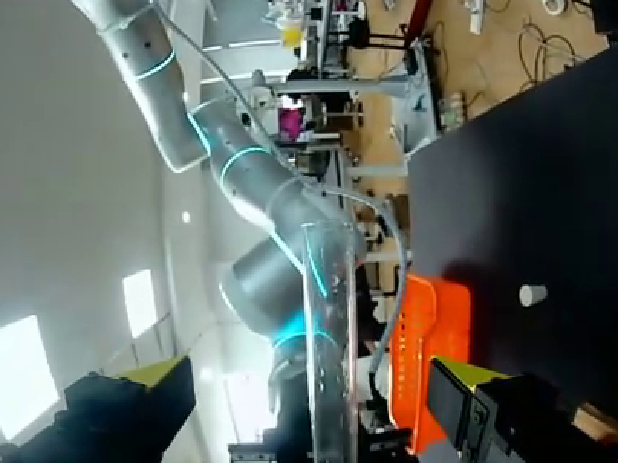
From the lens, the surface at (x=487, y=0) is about 45 in away.
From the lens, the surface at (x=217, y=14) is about 198 in away.
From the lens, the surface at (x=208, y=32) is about 201 in away.
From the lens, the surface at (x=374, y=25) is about 123 in away.
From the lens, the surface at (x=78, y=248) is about 80 in away.
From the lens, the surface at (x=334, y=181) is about 79 in away.
